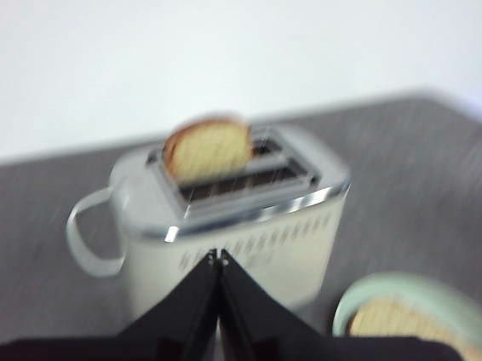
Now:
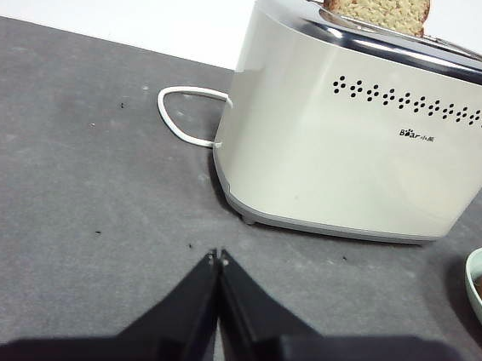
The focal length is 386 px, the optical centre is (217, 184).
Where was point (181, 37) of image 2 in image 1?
[74, 135]
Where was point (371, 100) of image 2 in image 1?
hidden
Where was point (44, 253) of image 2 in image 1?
out of view
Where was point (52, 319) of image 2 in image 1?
out of view
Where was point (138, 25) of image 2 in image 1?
[29, 141]
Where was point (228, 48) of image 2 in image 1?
[120, 127]
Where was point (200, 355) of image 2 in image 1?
on the gripper
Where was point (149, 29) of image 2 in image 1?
[41, 140]
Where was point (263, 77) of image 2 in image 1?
[130, 262]
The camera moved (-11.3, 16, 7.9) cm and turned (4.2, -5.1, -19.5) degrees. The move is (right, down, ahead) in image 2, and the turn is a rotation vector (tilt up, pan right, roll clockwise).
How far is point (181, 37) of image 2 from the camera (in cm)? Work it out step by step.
Match in image 1: (74, 135)
Lens distortion: small
Corrected for the turn = (74, 135) rotated by (-4.2, 5.1, 19.5) degrees = (131, 126)
Disparity in y = 126 − 37 = 89 px
Pixels from centre = 126 − 184 = -58 px
Depth = (focal length × move down − pixels from centre × move ahead) ÷ disparity = (386 × 16 − (-58) × 7.9) ÷ 89 = (6176 − (-458.2)) ÷ 89 = 6634.2 ÷ 89 = 74.5 cm
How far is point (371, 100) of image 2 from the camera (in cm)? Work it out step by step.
Match in image 1: hidden, so can't triangulate
Depth ≈ 28.5 cm
